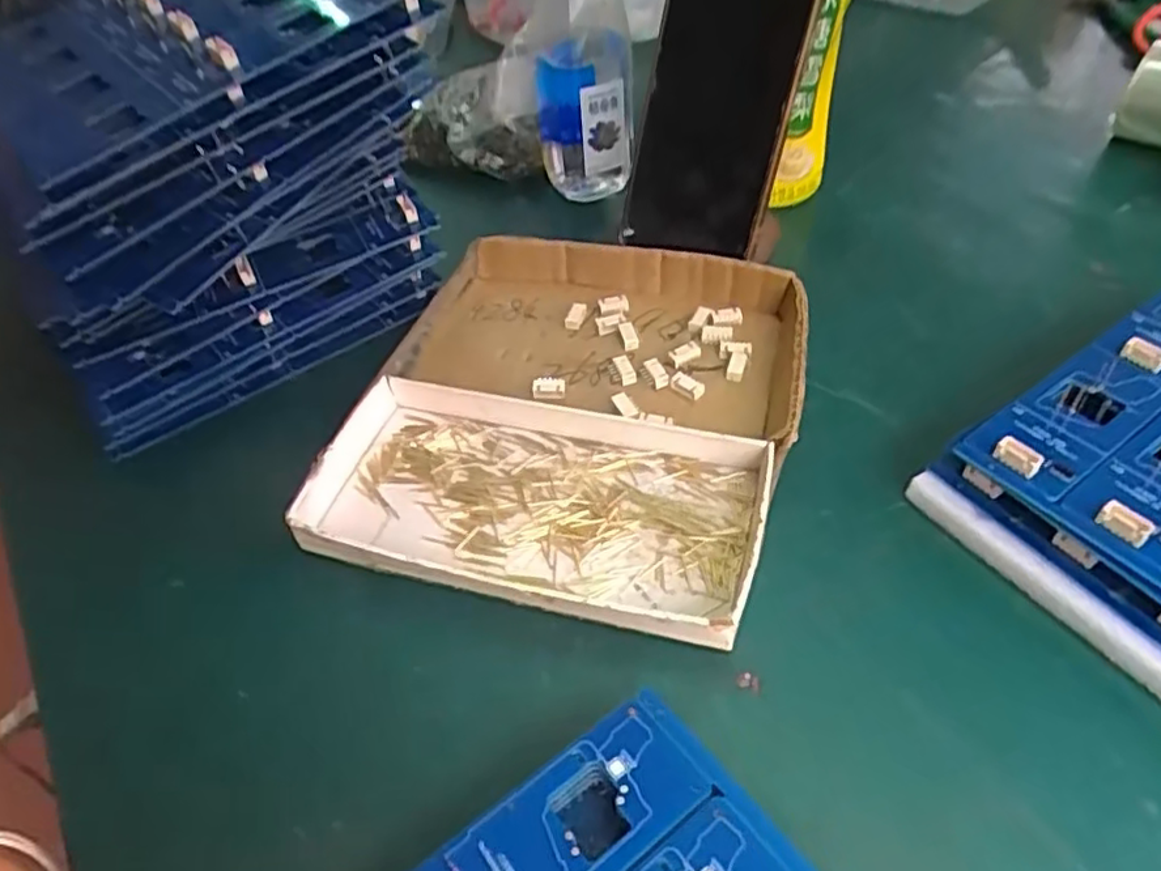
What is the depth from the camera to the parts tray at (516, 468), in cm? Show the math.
Edge pixels: (312, 464), (756, 570)
Real size across the line of sight ~ 22.1 cm
Apparent size = sqrt((756 - 312)**2 + (570 - 464)**2) = 456 px
Focal length ~ 790 px
Depth = focal length * real size / apparent size = 790 * 22.1 / 456 = 38.3 cm
